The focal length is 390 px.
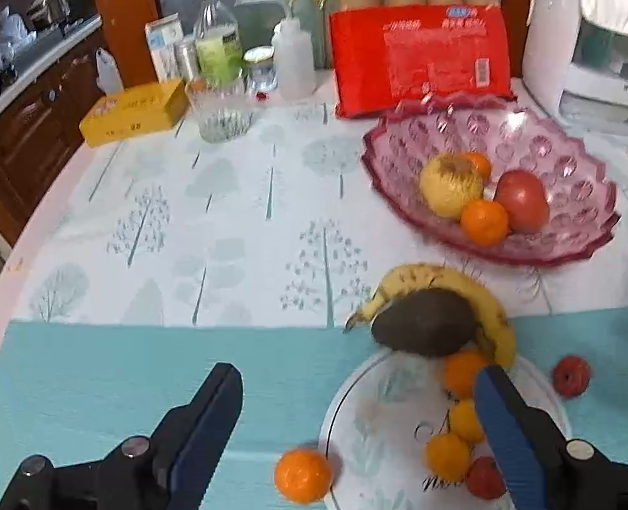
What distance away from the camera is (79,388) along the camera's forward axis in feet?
1.02

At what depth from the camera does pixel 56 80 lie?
4.092ft

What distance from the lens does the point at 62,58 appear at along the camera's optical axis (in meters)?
1.25

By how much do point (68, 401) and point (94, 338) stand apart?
0.07 metres

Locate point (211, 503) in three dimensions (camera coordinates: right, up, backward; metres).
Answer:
(-0.083, -0.187, -0.244)

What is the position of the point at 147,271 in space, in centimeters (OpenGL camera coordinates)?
(-18.1, -1.7, -39.4)

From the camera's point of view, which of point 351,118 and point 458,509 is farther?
point 351,118

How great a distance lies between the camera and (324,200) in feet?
1.42

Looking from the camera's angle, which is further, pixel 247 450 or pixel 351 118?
pixel 351 118

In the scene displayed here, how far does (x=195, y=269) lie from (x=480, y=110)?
1.281 feet

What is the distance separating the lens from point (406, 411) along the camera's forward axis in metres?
0.28

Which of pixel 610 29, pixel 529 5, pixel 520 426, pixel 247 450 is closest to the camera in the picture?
pixel 520 426

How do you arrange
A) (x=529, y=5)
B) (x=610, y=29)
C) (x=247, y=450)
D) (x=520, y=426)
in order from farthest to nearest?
(x=529, y=5), (x=610, y=29), (x=247, y=450), (x=520, y=426)

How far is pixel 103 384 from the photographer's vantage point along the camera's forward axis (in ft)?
1.03

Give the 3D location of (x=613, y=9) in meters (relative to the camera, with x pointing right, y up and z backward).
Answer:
(0.380, 0.335, -0.312)

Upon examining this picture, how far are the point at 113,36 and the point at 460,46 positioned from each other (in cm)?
65.0

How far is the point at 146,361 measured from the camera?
327mm

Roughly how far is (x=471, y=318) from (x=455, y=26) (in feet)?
1.39

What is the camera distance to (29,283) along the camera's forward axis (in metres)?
0.41

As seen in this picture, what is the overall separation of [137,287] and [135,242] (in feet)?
0.23

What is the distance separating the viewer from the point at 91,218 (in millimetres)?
465

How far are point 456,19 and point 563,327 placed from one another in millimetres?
433
